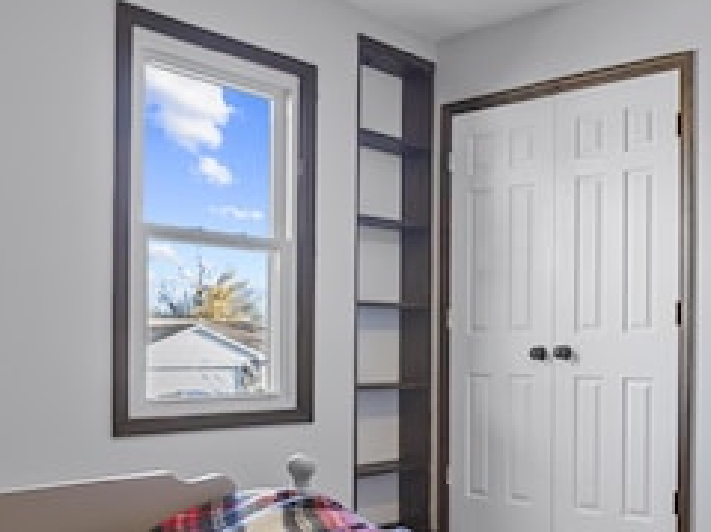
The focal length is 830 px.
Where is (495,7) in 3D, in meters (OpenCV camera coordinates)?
(0.67, -1.19, 3.94)

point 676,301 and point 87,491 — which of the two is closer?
point 87,491

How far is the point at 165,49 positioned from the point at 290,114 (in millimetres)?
572

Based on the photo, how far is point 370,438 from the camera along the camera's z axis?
417cm

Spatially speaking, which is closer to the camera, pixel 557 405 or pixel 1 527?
pixel 1 527

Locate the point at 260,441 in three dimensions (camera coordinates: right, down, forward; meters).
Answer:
(-0.35, 0.73, 3.55)

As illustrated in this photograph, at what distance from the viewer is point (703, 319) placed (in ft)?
10.3

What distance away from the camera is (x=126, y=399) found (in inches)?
127

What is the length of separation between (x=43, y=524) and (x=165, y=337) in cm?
172

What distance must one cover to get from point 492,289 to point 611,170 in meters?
0.85

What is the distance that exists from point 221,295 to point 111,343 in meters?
0.52

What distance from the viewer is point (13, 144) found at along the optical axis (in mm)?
3082

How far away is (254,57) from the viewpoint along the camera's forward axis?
12.1ft

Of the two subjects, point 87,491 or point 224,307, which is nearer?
point 87,491

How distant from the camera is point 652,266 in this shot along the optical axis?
11.1 ft

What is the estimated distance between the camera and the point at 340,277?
3.90m

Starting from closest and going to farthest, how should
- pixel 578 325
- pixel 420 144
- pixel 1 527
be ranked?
pixel 1 527, pixel 578 325, pixel 420 144

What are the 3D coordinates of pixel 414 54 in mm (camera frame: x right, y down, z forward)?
(337, -1036, 4325)

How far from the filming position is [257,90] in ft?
12.3

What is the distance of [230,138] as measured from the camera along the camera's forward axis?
3.69m

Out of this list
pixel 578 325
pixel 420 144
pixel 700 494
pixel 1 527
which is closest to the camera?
pixel 1 527

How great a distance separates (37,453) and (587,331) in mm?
2126

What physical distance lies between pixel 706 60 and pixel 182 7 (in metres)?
2.03
